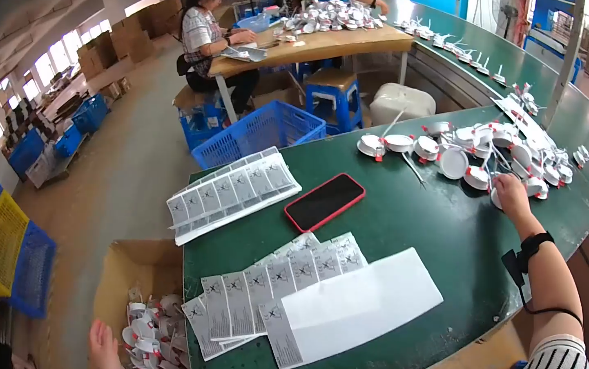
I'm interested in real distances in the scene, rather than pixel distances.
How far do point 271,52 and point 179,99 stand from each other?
0.831 m

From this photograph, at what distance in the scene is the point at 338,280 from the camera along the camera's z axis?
0.405m

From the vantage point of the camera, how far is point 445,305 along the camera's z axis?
33.8 centimetres

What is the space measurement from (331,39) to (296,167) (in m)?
1.068

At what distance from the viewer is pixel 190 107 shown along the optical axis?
1.644 meters

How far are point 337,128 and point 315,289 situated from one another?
4.357 ft

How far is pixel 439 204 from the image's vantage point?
479 millimetres

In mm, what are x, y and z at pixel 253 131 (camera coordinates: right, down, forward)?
(-266, -342, 1587)

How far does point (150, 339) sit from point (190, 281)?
24.8 centimetres

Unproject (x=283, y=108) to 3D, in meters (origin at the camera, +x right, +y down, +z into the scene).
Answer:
(-0.072, -0.475, 1.526)

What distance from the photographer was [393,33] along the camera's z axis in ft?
4.370

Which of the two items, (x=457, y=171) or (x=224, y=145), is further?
(x=224, y=145)

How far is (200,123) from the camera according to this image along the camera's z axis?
6.112ft

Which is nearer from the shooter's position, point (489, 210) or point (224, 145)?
point (489, 210)

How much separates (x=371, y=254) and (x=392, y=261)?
0.138 ft

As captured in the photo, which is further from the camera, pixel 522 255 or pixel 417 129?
pixel 417 129

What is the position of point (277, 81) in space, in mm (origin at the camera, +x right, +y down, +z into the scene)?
(-170, -974, 2240)

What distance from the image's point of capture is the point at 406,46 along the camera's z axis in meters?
1.264

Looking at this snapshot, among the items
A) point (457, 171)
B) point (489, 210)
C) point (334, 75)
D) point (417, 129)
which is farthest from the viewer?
point (334, 75)

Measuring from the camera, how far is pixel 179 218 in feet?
1.790

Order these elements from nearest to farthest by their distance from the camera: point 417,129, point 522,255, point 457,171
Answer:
point 522,255, point 457,171, point 417,129

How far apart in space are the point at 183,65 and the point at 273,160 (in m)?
1.322

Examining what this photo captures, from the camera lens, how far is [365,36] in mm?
1302
